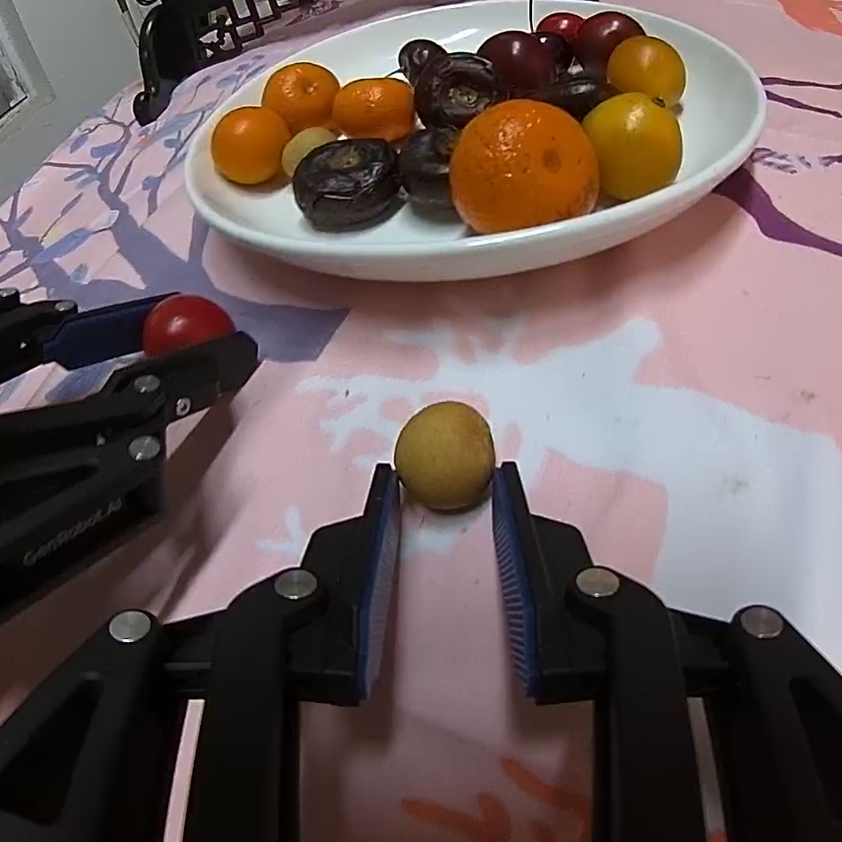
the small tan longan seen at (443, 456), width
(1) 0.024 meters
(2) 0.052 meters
(1)
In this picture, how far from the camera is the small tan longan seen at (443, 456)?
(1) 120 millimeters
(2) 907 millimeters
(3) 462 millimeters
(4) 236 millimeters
(1)
